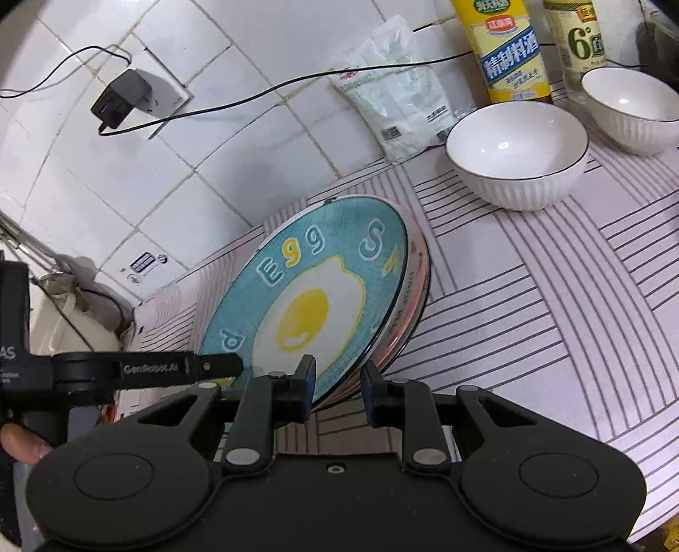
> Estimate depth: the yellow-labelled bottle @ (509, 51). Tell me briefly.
Its depth is about 21 cm.
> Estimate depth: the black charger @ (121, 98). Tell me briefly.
Its depth is about 21 cm.
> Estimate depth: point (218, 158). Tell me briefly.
Its depth is about 36 cm.
